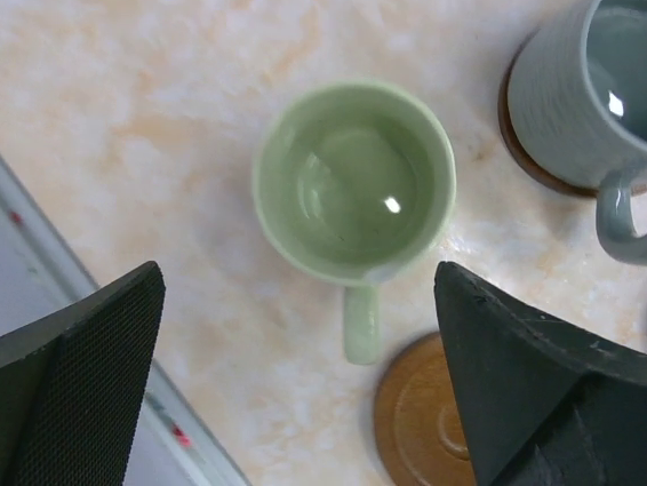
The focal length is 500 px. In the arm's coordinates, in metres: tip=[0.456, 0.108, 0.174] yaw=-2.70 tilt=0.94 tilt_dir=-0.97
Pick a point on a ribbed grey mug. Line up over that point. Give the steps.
Ribbed grey mug: at (641, 90)
Where the gripper would land: (330, 264)
Gap right in the picture ≈ 0.160 m
Gap up in the picture ≈ 0.093 m
Picture right, in the arm's axes = (cos(yaw), sin(yaw)) = (cos(-2.70), sin(-2.70)) = (-0.904, -0.427)
Picture up, in the arm's axes = (-sin(yaw), cos(yaw)) = (0.427, -0.904)
Move = gap right × picture right + gap up × picture up = 0.160 × (-0.904, -0.427) + 0.093 × (0.427, -0.904) = (-0.105, -0.152) m
New position = tip + move = (0.456, 0.108) + (-0.105, -0.152) = (0.351, -0.044) m
Distance to move = √((-0.105)² + (-0.152)²) = 0.185 m
Lined up before the move (within 0.02 m)? 0.185 ≥ 0.02, so no
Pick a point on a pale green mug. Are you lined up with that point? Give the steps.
Pale green mug: at (352, 165)
Where the gripper would land: (330, 264)
Gap right in the picture ≈ 0.002 m
Gap up in the picture ≈ 0.056 m
Picture right, in the arm's axes = (cos(yaw), sin(yaw)) = (cos(-2.70), sin(-2.70)) = (-0.904, -0.427)
Picture up, in the arm's axes = (-sin(yaw), cos(yaw)) = (0.427, -0.904)
Move = gap right × picture right + gap up × picture up = 0.002 × (-0.904, -0.427) + 0.056 × (0.427, -0.904) = (0.022, -0.051) m
New position = tip + move = (0.456, 0.108) + (0.022, -0.051) = (0.478, 0.057) m
Distance to move = √(0.022² + (-0.051)²) = 0.056 m
Lined up (within 0.02 m)? 0.056 ≥ 0.02, so no
